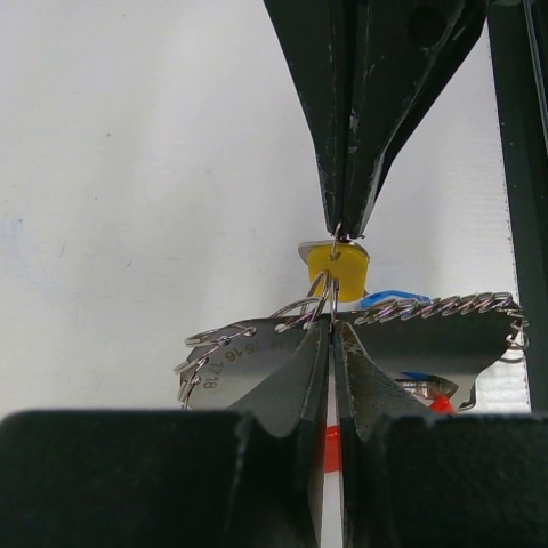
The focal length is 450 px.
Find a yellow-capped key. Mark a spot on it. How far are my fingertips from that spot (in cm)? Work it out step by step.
Where the fingertips would meet: pixel (330, 332), depth ≈ 14.9 cm
Yellow-capped key: pixel (347, 259), depth ≈ 15.8 cm
Forward = object depth − fingertip depth = 15.8 − 14.9 = 0.9 cm
Right of the fingertips ≈ 0.6 cm
Down from the fingertips ≈ -2.5 cm
Straight-line distance = √(forward² + right² + down²) = √(0.9² + 0.6² + (-2.5)²) = 2.7 cm
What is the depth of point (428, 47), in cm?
9.5
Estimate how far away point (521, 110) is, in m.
0.300
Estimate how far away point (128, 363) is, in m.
0.239
